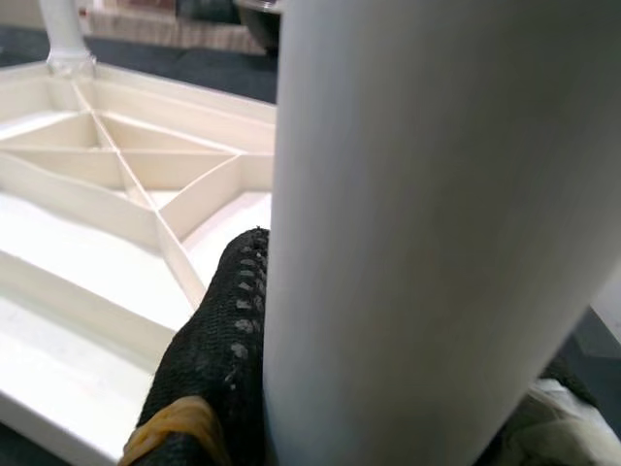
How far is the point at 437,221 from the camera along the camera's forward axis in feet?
0.18

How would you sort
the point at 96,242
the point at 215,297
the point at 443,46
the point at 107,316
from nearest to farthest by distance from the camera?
the point at 443,46
the point at 215,297
the point at 107,316
the point at 96,242

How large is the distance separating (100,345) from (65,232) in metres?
0.10

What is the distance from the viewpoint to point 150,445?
60 millimetres

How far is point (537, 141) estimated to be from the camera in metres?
0.05

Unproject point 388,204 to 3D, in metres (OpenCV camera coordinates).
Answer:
(0.011, -0.003, 0.055)

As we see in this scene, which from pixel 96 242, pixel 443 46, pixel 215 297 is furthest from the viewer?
pixel 96 242

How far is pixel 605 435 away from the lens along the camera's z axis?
0.07 metres

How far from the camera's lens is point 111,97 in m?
0.32

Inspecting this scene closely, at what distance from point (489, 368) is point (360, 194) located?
38mm

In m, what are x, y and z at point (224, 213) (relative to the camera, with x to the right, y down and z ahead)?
(-0.055, -0.010, 0.249)

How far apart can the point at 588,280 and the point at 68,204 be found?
0.25 metres

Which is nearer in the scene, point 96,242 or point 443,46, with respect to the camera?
point 443,46

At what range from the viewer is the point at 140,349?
0.513 ft

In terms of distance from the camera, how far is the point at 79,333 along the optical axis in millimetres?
165

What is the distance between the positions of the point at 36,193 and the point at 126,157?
5.6cm

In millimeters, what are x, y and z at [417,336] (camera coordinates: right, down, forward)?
(17, 17, 61)

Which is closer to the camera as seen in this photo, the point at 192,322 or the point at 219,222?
the point at 192,322

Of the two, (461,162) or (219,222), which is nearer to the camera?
(461,162)

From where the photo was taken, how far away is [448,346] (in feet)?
0.20

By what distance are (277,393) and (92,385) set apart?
0.12 m

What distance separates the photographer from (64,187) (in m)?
0.22

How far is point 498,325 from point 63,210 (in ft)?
0.82
